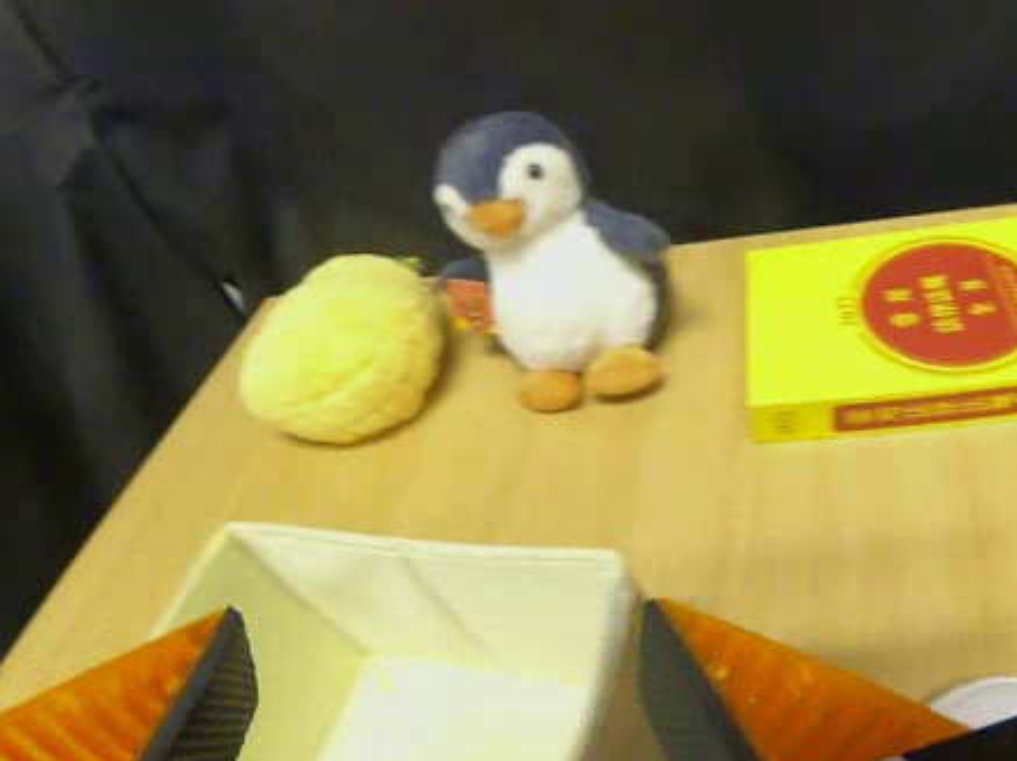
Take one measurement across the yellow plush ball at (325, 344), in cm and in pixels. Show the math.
Physical size ≈ 15.1 cm
Edges: (250, 327), (441, 371)
Size in the image = sqrt((441 - 250)^2 + (371 - 327)^2) = 196 px
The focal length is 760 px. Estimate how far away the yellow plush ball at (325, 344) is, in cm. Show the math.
Distance from the camera = focal length * physical size / size in the image = 760 * 15.1 / 196 = 58.6 cm
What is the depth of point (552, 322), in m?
0.513
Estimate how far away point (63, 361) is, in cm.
102.1
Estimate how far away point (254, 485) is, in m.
0.611
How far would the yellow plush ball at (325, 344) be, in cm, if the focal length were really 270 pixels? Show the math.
Distance from the camera = focal length * physical size / size in the image = 270 * 15.1 / 196 = 20.8 cm
